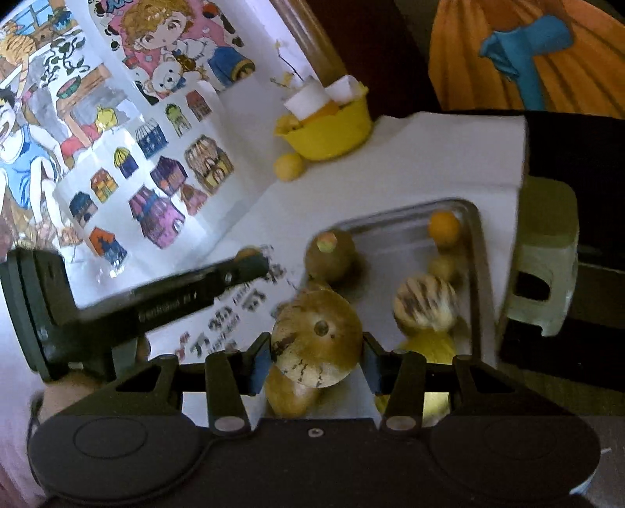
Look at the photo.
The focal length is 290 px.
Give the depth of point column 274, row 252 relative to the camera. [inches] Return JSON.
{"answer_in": 17.0}
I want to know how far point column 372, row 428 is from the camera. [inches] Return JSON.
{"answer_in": 2.1}
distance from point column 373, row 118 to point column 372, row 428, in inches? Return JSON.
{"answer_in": 26.0}
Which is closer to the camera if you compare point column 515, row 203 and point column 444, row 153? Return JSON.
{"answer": "point column 515, row 203"}
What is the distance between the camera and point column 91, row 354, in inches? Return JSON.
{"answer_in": 4.9}
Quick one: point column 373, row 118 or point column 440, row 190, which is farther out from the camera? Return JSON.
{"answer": "point column 373, row 118"}
